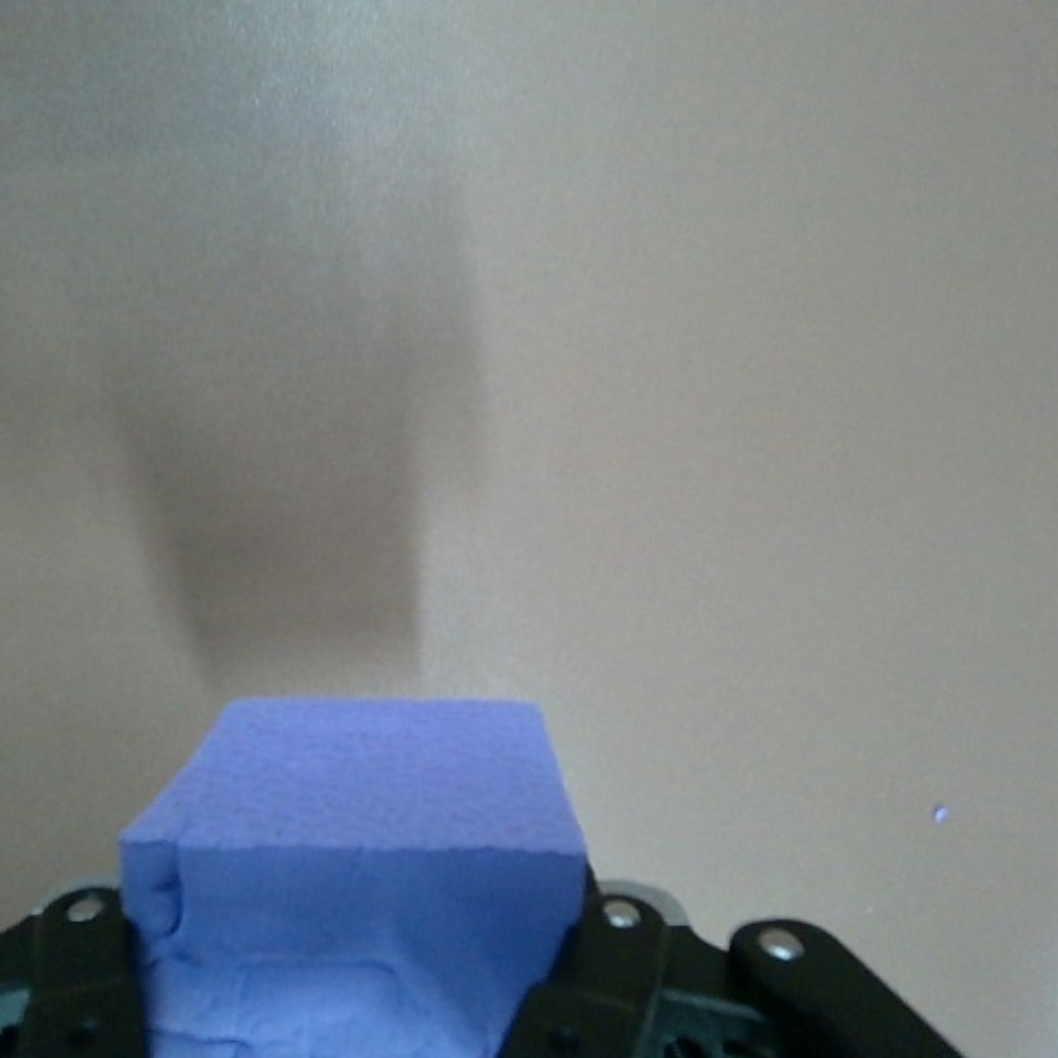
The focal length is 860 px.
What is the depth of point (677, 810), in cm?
26.8
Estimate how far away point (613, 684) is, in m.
0.258
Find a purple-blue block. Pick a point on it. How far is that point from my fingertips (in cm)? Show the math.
Where the fingertips would meet: pixel (376, 861), depth ~ 16.4 cm
Purple-blue block: pixel (351, 882), depth ~ 10.7 cm
Forward = object depth - fingertip depth = 10.7 - 16.4 = -5.7 cm
Right of the fingertips ~ 0.0 cm
Down from the fingertips ~ -1.9 cm
Total distance = sqrt(forward**2 + right**2 + down**2) = sqrt((-5.7)**2 + 0.0**2 + (-1.9)**2) = 6.0 cm
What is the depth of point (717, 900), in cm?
27.6
